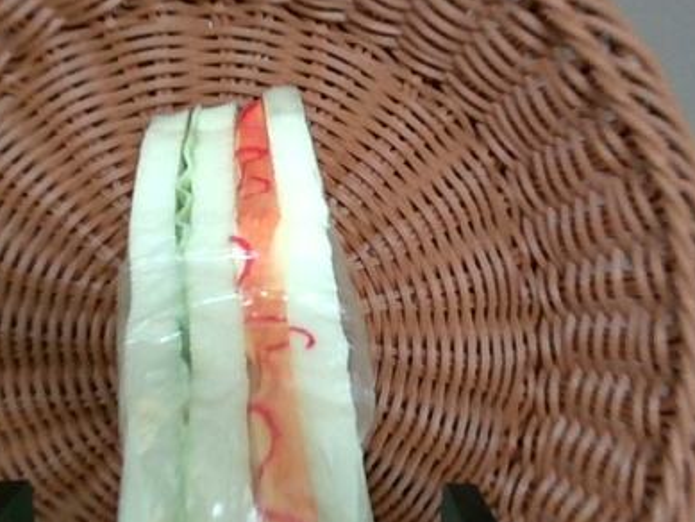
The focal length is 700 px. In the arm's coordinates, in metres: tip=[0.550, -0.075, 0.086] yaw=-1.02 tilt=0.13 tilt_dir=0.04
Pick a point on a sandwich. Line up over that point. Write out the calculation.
Sandwich: at (236, 408)
Spot straight below the gripper: (242, 495)
Error right in the image ≈ 0.000 m
Error up in the image ≈ 0.026 m
Image right, in the arm's axes = (cos(yaw), sin(yaw)) = (cos(-1.02), sin(-1.02)) = (0.523, -0.852)
Image up, in the arm's axes = (-sin(yaw), cos(yaw)) = (0.852, 0.523)
Move = error right · image right + error up · image up = 0.000 · (0.523, -0.852) + 0.026 · (0.852, 0.523) = (0.022, 0.014) m
New position = tip + move = (0.550, -0.075) + (0.022, 0.014) = (0.572, -0.061) m
Length of the move = √(0.022² + 0.014²) = 0.026 m
Lined up already (within 0.02 m)? 0.026 ≥ 0.02, so no
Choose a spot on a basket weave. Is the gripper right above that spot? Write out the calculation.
Basket weave: at (522, 247)
Spot straight below the gripper: (242, 495)
Error right in the image ≈ 0.094 m
Error up in the image ≈ 0.056 m
Image right, in the arm's axes = (cos(yaw), sin(yaw)) = (cos(-1.02), sin(-1.02)) = (0.523, -0.852)
Image up, in the arm's axes = (-sin(yaw), cos(yaw)) = (0.852, 0.523)
Move = error right · image right + error up · image up = 0.094 · (0.523, -0.852) + 0.056 · (0.852, 0.523) = (0.097, -0.051) m
New position = tip + move = (0.550, -0.075) + (0.097, -0.051) = (0.647, -0.126) m
Length of the move = √(0.097² + (-0.051)²) = 0.110 m
Lined up (within 0.02 m)? 0.110 ≥ 0.02, so no
